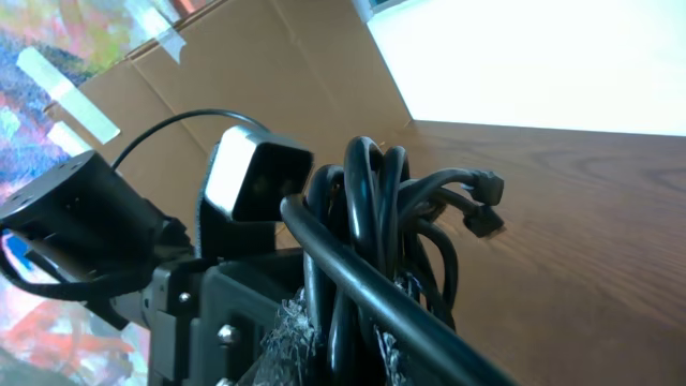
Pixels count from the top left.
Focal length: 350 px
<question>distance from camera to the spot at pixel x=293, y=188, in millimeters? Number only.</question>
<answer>181</answer>
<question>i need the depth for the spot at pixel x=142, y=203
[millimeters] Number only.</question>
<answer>207</answer>
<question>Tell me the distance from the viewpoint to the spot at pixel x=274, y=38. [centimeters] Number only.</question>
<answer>93.2</answer>
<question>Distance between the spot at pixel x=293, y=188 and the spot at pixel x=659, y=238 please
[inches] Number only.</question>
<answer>22.1</answer>
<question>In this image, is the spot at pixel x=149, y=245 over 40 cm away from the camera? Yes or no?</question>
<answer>No.</answer>
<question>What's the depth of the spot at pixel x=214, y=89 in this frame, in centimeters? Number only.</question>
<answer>89.2</answer>
